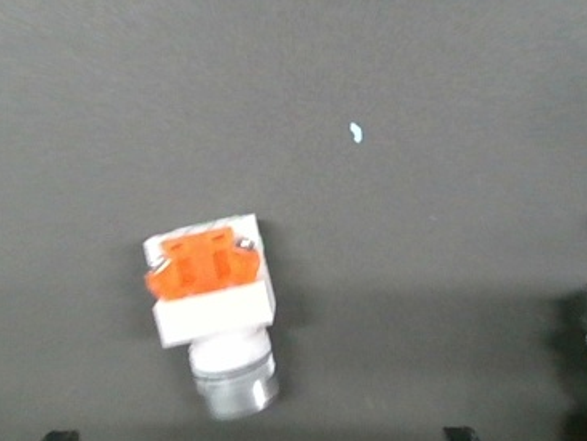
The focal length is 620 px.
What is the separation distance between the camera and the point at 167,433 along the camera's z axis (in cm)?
23.2

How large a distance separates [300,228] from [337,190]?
0.019 meters

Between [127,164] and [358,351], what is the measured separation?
0.108 m

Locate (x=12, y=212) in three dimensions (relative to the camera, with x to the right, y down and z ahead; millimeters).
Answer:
(-100, -3, 221)

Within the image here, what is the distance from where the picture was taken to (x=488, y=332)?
230 mm

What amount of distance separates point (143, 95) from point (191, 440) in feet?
0.420

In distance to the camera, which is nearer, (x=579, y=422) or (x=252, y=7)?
(x=252, y=7)

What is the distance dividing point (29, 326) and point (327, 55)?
0.145m

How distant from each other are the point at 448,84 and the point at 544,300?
88 millimetres

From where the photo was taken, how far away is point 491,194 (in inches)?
8.80

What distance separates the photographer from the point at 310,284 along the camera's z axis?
0.743ft

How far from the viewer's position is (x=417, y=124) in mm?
220

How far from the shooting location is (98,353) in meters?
0.228

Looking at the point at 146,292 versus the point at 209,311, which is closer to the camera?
the point at 209,311

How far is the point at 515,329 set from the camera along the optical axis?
9.05 inches

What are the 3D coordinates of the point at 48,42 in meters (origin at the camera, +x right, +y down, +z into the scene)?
(-0.083, -0.061, 0.214)

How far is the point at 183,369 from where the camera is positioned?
0.230 metres

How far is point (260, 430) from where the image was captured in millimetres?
233

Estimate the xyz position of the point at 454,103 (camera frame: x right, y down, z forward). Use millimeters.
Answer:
(57, -41, 219)

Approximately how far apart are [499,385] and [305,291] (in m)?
0.083
